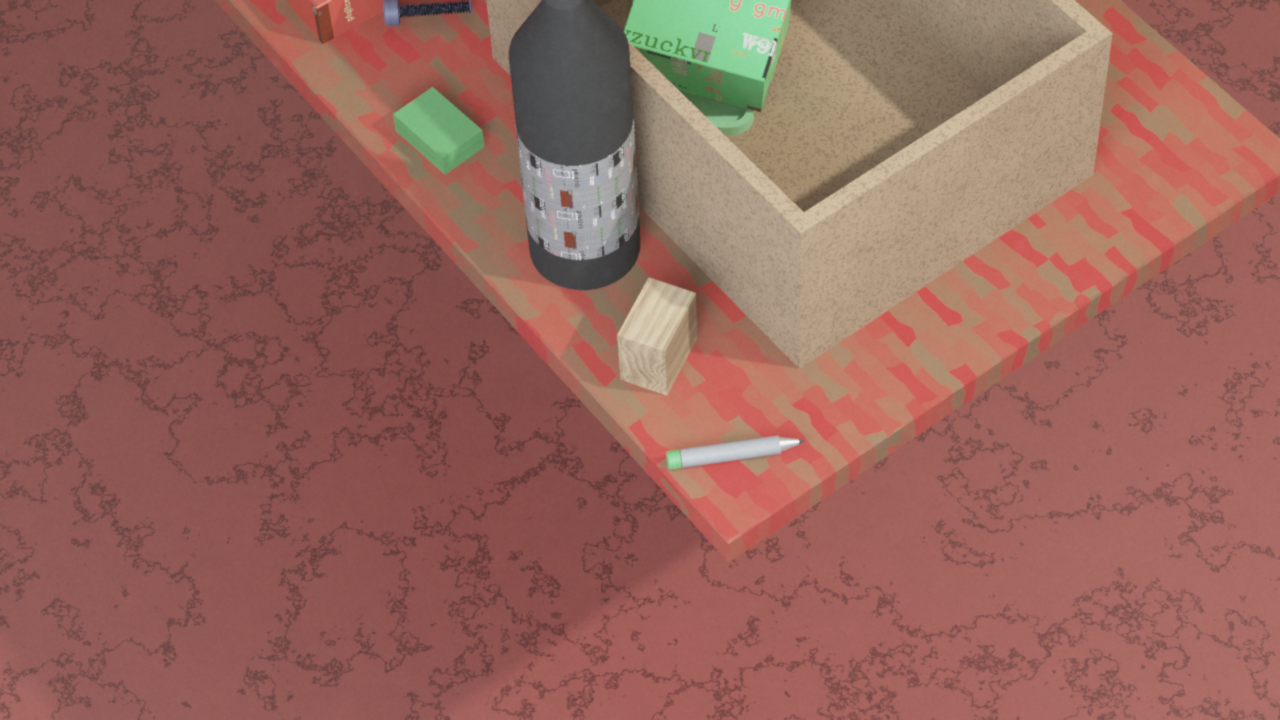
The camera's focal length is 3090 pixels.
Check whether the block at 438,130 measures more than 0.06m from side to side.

no

